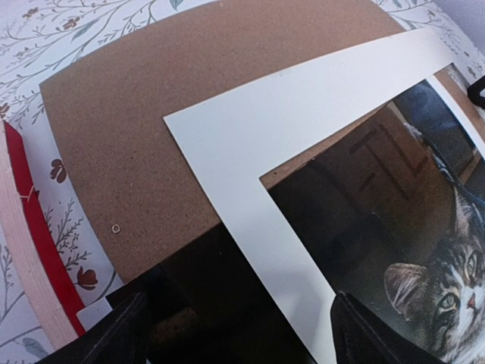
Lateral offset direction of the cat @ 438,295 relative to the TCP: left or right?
Right, that's it.
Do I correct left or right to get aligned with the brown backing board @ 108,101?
For the brown backing board @ 108,101, it's left.
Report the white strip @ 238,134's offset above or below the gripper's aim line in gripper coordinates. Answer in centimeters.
The gripper should go 5 centimeters up.
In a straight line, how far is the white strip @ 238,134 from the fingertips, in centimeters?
8 centimeters, roughly.
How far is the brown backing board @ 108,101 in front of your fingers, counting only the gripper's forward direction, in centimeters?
Close to 7 centimeters.
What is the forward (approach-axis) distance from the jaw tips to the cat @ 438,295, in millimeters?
It's 9 millimeters.
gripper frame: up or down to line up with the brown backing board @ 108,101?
Go up.
